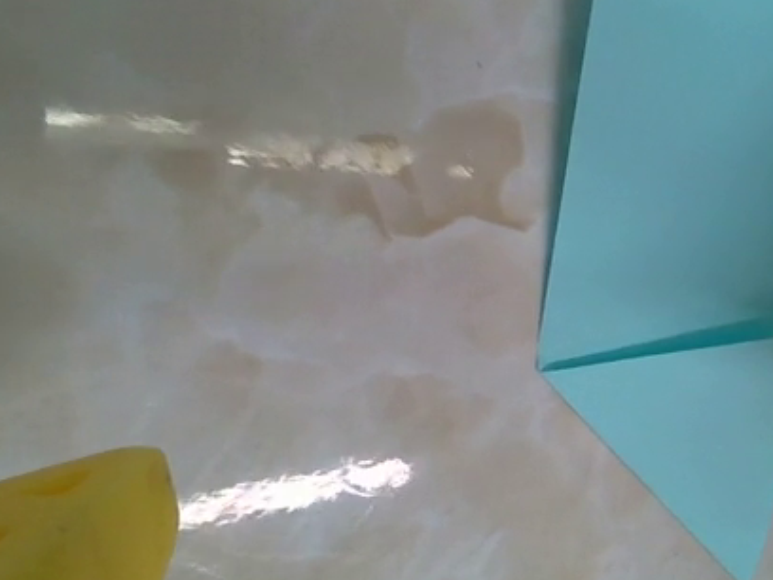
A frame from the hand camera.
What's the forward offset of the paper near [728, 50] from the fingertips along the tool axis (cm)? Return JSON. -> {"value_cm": 12.9}
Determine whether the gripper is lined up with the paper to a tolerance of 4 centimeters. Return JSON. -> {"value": false}
